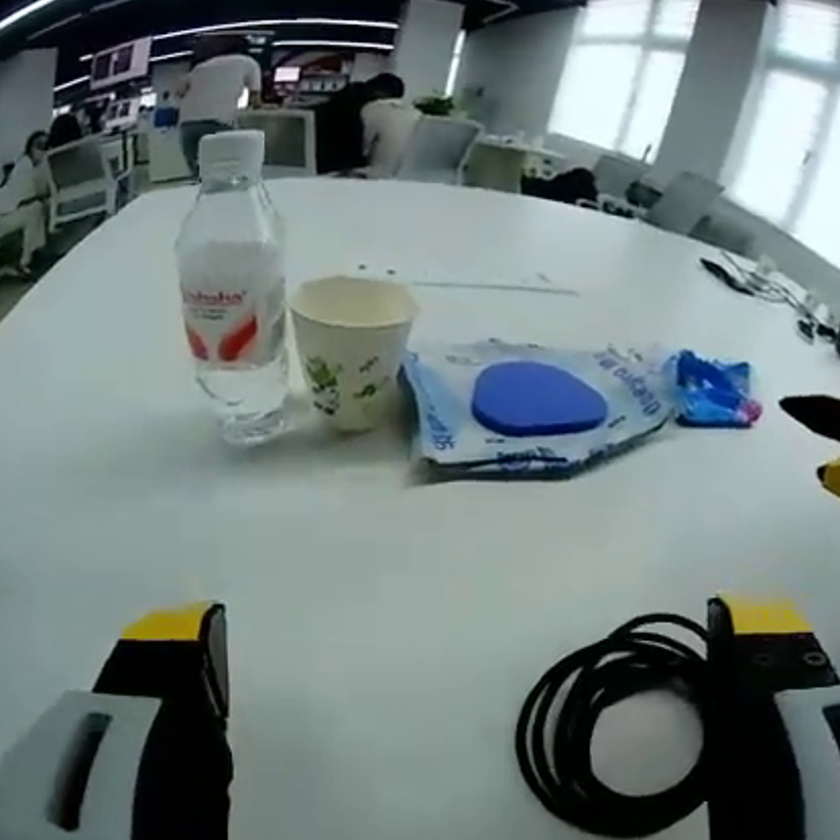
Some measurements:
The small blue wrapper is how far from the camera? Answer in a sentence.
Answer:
It's about 38.2 cm away.
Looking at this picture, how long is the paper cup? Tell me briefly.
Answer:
Around 9.5 cm, longest side.
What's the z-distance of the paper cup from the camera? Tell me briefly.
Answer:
21.7 cm or so.
